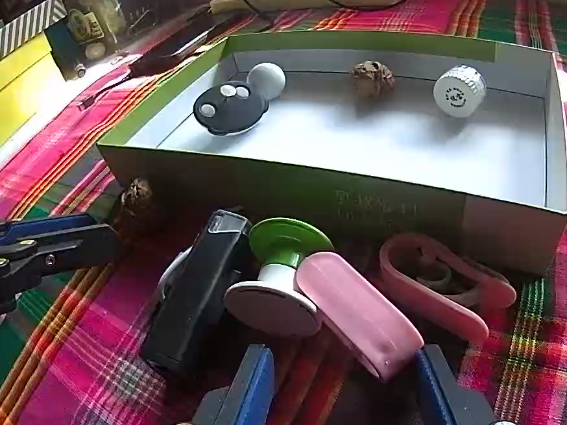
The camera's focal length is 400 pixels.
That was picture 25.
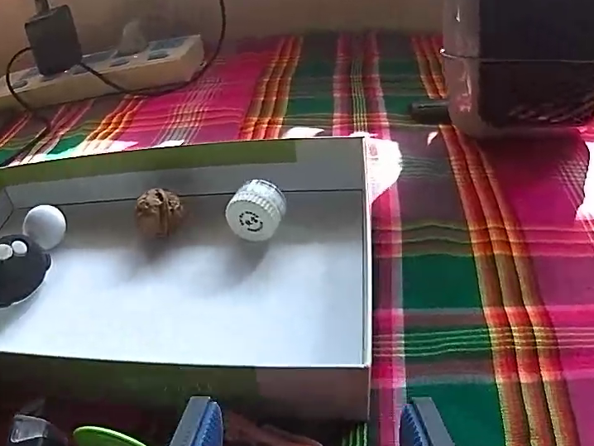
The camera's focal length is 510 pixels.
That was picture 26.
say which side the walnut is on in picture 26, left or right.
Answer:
left
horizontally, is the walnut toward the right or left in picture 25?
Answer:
right
